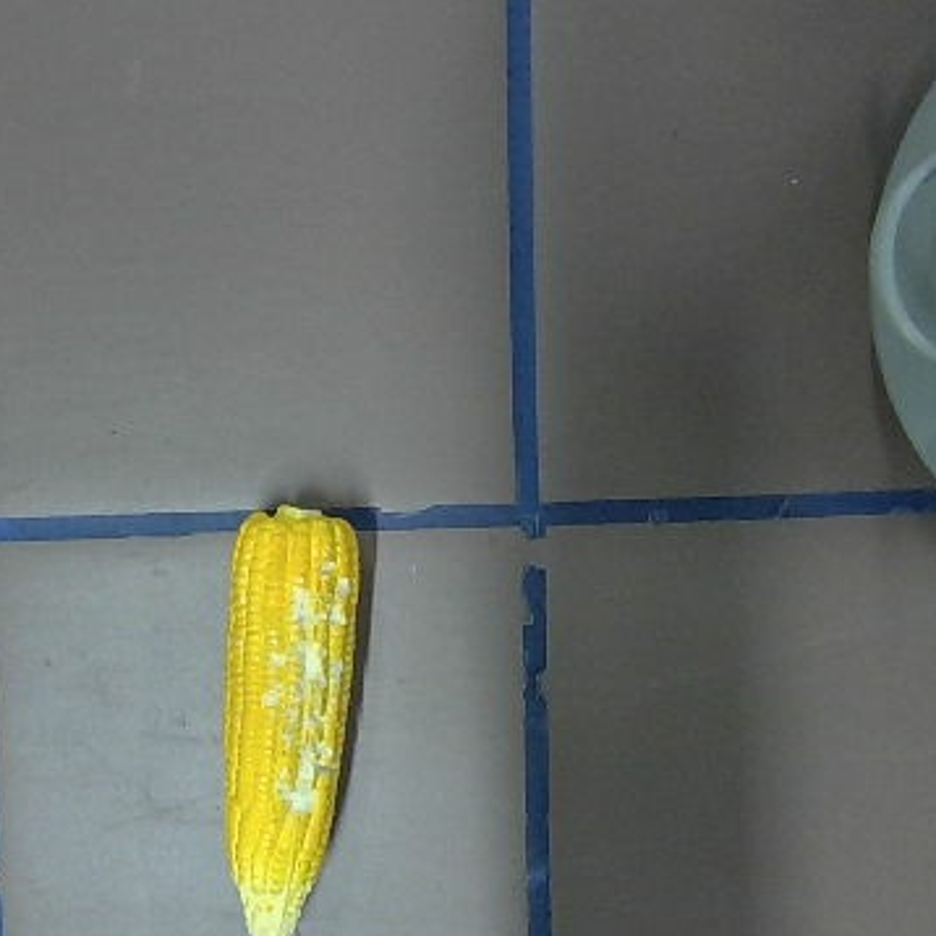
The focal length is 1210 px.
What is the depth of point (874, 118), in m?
0.483
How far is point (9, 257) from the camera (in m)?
0.501
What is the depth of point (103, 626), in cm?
51.6
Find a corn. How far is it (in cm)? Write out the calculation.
Position in the image: (291, 722)
Opposite edges: (222, 728), (348, 733)
Size in pixels = √((348 − 222)² + (733 − 728)²) = 126 px
Actual size ≈ 5.0 cm
Distance from the camera = focal length × actual size ÷ size in pixels = 1210 × 5.0 ÷ 126 = 48.0 cm
